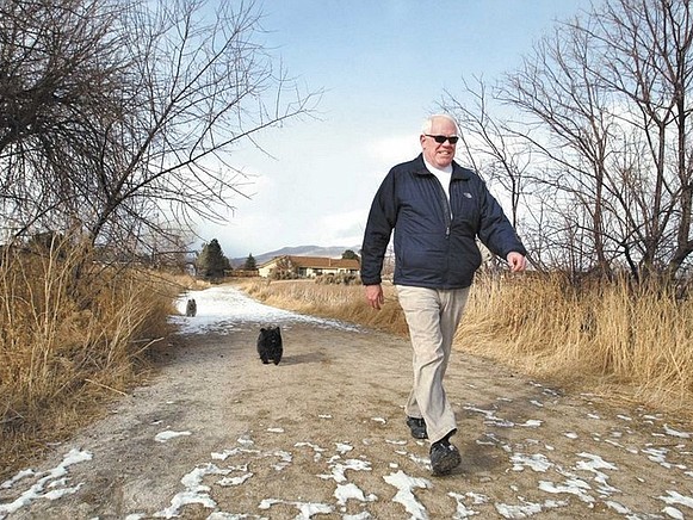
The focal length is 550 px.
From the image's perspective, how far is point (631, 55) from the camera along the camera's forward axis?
6.99 metres

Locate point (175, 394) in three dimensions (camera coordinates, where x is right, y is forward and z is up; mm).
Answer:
(-1448, 4643, -1139)

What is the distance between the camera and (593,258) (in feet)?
24.3

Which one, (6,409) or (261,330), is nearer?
(6,409)

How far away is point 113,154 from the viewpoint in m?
6.15

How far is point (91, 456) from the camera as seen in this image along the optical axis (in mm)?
3125

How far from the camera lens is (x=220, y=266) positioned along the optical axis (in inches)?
1951

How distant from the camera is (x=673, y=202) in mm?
6495

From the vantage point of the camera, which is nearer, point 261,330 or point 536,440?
point 536,440

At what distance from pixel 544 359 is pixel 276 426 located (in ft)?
13.2

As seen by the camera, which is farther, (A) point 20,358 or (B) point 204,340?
(B) point 204,340

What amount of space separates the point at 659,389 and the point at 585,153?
11.7ft

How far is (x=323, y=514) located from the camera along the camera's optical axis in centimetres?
249

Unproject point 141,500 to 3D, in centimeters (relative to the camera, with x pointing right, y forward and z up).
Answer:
(-97, 257, -113)

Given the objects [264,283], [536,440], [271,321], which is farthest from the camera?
[264,283]

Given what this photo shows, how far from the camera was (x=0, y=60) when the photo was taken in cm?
454

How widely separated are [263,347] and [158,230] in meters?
2.04

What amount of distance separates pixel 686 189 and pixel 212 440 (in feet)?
19.3

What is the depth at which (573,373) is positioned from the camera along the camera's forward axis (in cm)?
602

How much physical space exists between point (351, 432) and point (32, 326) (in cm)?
299

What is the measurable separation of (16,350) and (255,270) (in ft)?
218

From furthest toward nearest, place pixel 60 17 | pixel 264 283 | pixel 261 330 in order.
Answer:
pixel 264 283
pixel 261 330
pixel 60 17

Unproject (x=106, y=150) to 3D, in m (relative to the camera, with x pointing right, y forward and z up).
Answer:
(-2.68, 6.09, 1.22)
